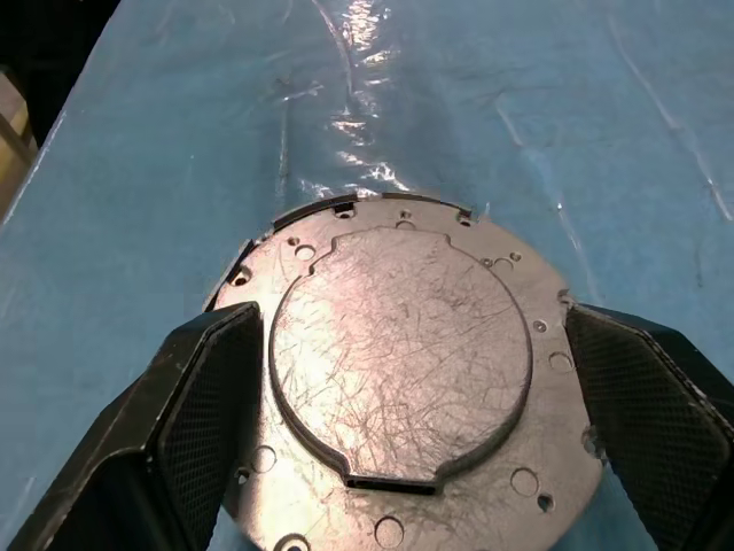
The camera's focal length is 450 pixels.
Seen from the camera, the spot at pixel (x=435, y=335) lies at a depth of 9 cm.
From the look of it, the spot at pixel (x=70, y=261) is 18 cm from the camera.
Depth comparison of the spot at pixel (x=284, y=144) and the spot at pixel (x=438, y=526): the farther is the spot at pixel (x=284, y=144).
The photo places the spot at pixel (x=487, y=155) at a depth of 19 cm.
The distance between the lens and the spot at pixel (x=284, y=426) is 9 cm.
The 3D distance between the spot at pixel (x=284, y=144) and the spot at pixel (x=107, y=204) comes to 8 cm.
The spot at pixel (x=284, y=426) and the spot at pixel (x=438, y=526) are 3 cm apart.
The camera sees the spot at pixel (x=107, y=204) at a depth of 19 cm.
